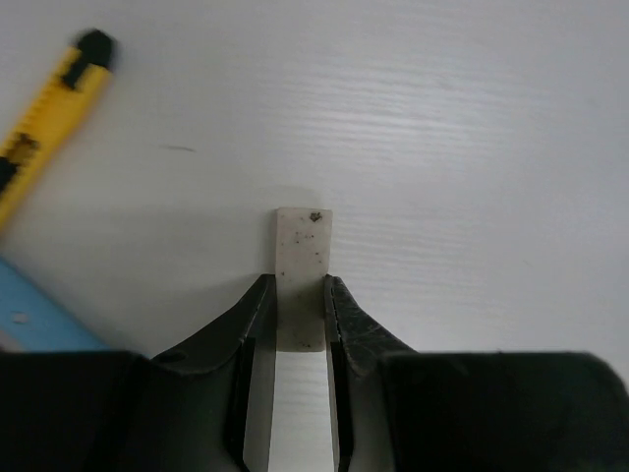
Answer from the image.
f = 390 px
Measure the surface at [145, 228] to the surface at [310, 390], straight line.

~0.095 meters

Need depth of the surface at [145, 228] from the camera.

~0.148 meters

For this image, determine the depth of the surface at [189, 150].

~0.146 meters

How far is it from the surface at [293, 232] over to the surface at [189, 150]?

~0.050 meters

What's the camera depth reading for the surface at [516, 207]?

~0.166 meters

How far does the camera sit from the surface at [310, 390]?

~0.165 meters

